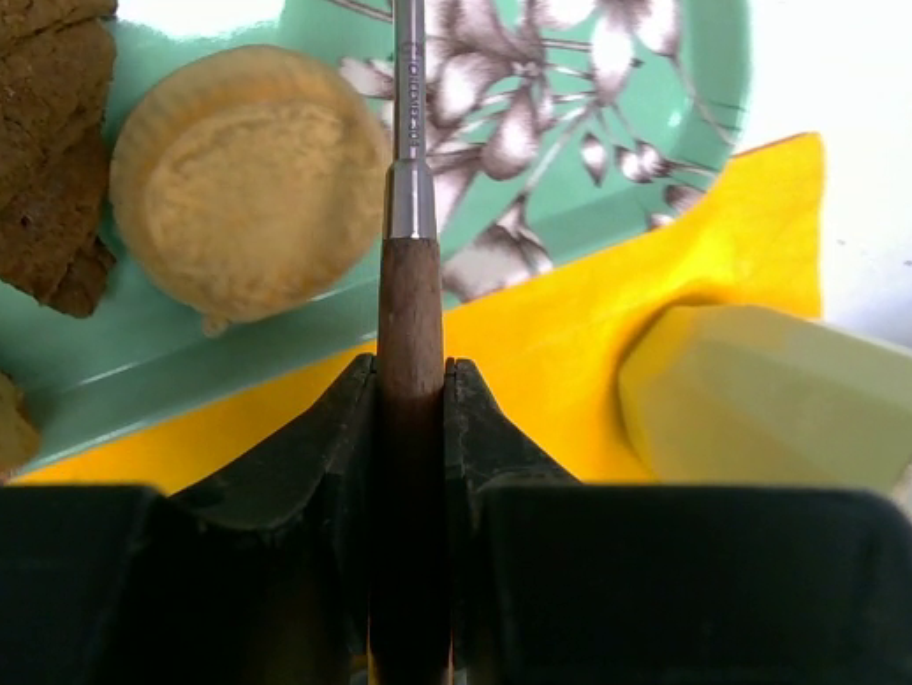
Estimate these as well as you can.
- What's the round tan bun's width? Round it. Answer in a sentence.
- My estimate is 6 cm.
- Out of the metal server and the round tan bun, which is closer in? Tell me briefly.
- Looks like the metal server.
